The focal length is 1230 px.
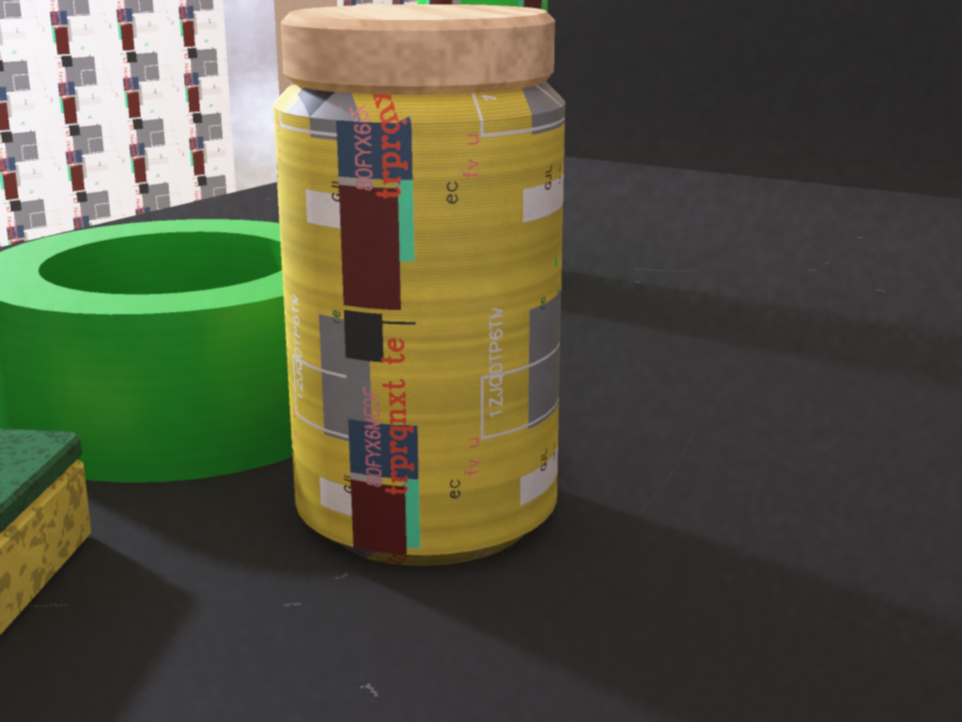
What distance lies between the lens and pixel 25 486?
0.881ft

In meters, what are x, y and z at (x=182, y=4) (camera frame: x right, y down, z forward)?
(-0.812, -0.970, 3.337)

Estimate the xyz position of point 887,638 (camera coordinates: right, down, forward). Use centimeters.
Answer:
(8.6, 5.9, 26.0)

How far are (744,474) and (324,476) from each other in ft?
0.400

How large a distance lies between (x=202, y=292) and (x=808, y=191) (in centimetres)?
46.7

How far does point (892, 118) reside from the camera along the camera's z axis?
751 millimetres

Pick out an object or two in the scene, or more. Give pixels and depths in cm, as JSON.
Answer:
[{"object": "jar", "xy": [422, 274], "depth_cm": 26.1}]

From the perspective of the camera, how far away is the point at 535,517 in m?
0.295

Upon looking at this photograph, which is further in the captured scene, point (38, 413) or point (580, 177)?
point (580, 177)

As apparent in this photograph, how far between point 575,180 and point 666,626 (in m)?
0.507

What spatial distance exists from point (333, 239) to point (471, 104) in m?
0.041

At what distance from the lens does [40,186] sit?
3217 millimetres

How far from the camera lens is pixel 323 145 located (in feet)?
0.847

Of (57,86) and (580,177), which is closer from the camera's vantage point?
(580,177)

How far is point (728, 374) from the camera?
41.7 centimetres

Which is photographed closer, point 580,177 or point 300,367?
point 300,367

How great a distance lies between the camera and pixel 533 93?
0.874 feet

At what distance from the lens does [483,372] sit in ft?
0.892
